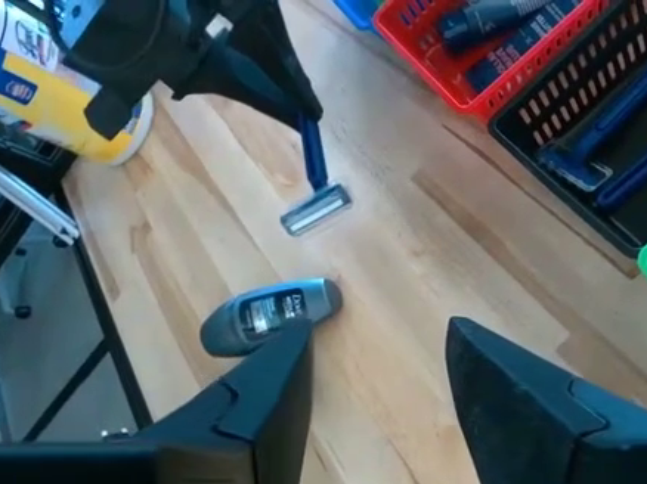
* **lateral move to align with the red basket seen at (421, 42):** 1.7 inches right.
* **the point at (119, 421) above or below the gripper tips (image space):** Below.
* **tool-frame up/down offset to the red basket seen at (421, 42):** 3.3 inches up.
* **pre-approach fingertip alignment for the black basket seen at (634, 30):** 5.9 inches right / 3.3 inches up.
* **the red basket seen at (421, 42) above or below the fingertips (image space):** Above.
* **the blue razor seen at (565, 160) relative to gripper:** 4.7 inches right / 0.5 inches up / 7.6 inches forward.
